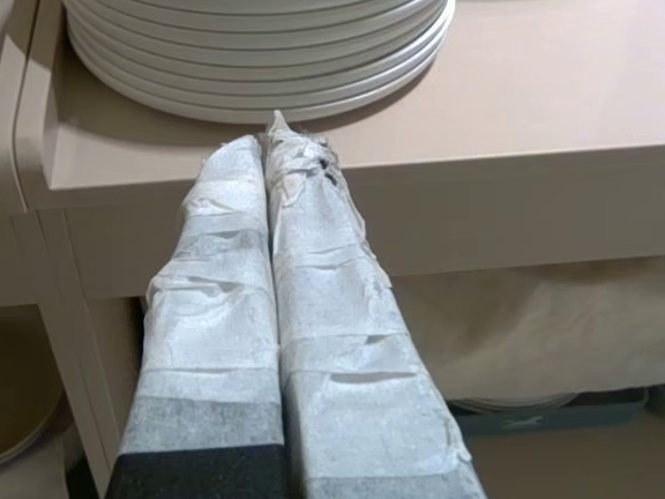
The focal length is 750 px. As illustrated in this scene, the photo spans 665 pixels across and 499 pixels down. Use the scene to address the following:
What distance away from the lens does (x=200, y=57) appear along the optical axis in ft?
1.141

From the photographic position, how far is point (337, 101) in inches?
15.13

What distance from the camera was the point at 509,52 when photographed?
45.2cm

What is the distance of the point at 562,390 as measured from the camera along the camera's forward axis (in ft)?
2.573

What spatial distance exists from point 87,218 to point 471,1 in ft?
0.929

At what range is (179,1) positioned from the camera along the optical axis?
0.327 metres

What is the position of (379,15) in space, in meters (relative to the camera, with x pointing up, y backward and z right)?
(0.114, -0.360, 0.022)

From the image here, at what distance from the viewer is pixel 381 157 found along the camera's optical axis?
38.4 cm

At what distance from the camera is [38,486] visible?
26.63 inches

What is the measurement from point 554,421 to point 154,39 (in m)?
0.627

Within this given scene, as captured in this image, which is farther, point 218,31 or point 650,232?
point 650,232

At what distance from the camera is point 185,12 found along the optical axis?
33.0 cm

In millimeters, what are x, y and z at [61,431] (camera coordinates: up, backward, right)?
(-175, -688, -259)

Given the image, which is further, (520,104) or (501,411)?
(501,411)

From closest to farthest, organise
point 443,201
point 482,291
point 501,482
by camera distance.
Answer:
point 443,201, point 482,291, point 501,482

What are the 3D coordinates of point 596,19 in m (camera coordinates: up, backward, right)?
(0.143, -0.480, 0.160)

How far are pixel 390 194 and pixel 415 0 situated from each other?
0.323ft

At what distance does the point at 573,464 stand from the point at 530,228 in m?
0.454

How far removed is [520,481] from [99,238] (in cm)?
56.0

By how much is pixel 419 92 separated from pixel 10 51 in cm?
23.2

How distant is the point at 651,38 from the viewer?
1.542 ft

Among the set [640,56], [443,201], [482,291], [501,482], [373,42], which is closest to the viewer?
[373,42]

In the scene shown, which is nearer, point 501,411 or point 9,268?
point 9,268
